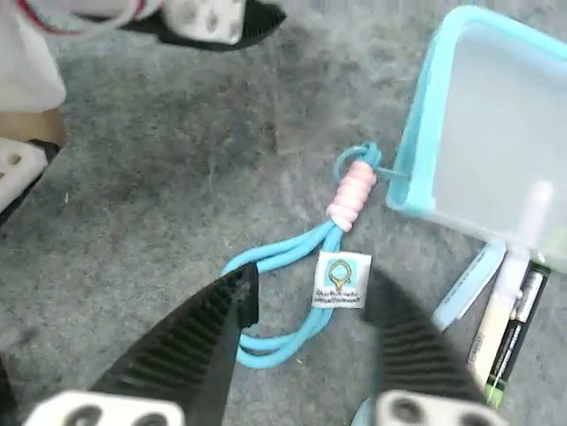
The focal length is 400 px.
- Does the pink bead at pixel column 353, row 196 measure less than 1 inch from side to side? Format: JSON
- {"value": true}
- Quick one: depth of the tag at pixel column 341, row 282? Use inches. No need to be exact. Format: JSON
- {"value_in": 8}
